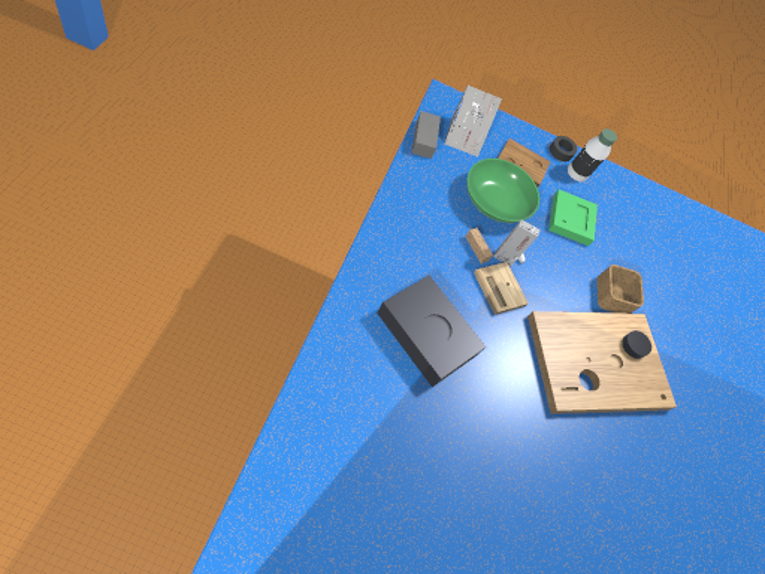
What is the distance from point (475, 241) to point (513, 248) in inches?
2.4in

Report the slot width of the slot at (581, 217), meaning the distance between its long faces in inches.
0.9in

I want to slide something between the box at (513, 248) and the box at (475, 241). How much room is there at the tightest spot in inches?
0.5in

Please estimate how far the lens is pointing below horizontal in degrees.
58°

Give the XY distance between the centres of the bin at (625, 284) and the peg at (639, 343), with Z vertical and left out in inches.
4.1in

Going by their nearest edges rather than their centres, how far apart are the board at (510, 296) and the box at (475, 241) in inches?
0.5in

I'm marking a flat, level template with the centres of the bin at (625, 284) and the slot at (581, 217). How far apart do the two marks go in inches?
6.0in

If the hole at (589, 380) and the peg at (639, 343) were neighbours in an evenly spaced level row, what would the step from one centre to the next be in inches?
4.5in

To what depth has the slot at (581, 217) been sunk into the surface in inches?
0.2in

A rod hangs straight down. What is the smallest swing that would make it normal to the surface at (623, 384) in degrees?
0°

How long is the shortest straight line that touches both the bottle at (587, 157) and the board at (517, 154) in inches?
1.6in

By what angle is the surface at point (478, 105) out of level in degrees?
48°

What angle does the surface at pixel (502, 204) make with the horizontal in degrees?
0°

